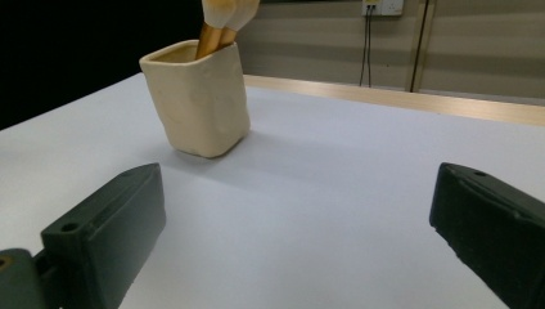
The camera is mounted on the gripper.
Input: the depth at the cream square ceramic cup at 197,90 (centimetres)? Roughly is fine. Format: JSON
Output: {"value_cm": 26}
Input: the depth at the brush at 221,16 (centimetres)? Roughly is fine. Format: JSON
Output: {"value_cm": 24}
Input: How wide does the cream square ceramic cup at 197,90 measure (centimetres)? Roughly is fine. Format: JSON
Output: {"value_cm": 10}
